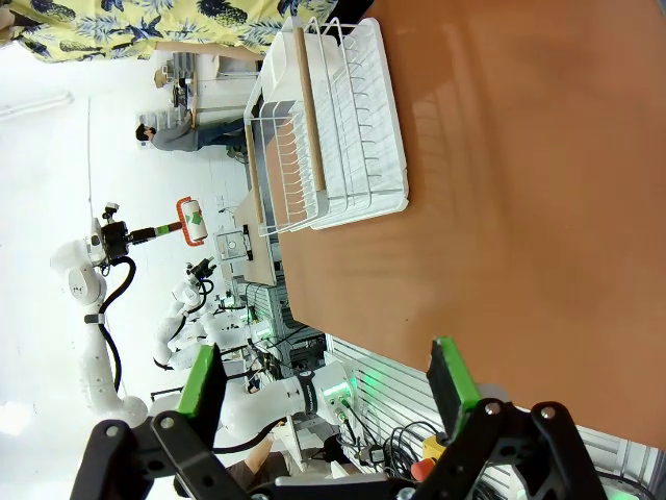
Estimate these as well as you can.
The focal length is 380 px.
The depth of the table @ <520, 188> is 1.2ft.
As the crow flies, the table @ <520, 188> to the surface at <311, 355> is 6.4ft.
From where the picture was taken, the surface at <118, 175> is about 10.5ft away.
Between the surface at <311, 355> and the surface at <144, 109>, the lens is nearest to the surface at <311, 355>.
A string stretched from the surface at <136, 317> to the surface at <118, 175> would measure 4.5ft.
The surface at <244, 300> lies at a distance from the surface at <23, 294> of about 7.5ft.
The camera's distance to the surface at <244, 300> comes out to 9.5ft.
